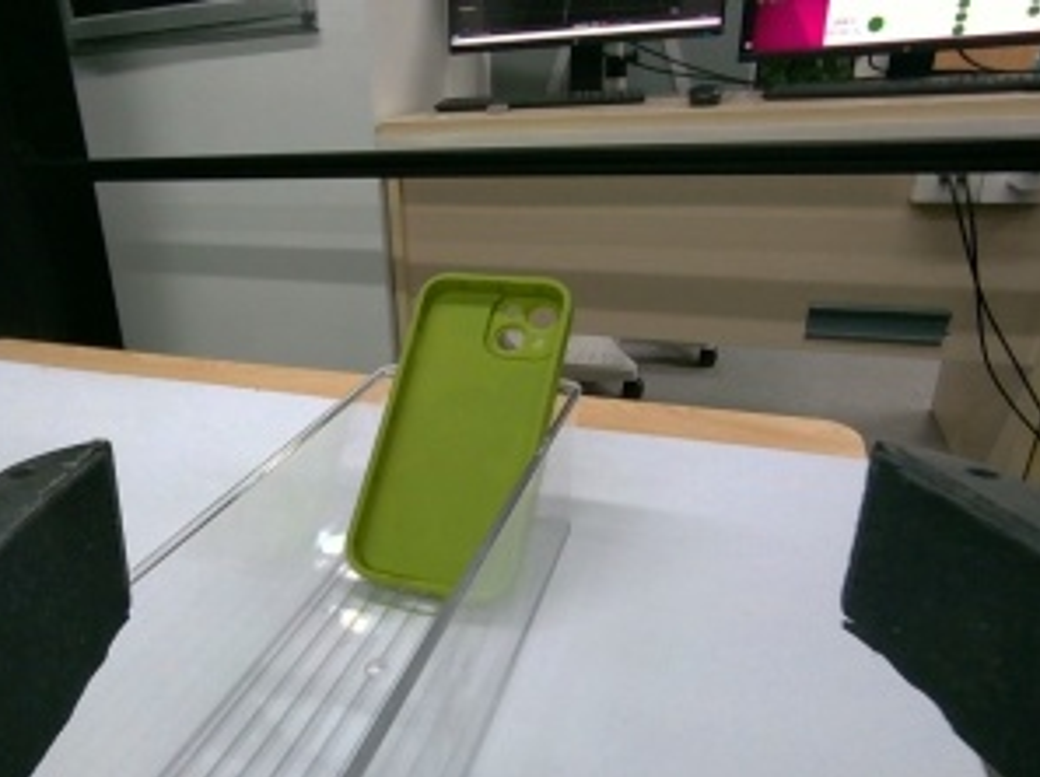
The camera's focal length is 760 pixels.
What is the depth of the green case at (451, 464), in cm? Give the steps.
True span ≈ 15.3 cm
Opposite edges: (411, 589), (511, 279)
Span in pixels = √((511 − 411)² + (589 − 279)²) = 326 px
Depth = focal length × true span / span in pixels = 760 × 15.3 / 326 = 35.7 cm
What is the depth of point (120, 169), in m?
1.408
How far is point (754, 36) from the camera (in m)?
1.487
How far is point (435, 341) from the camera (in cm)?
36.9
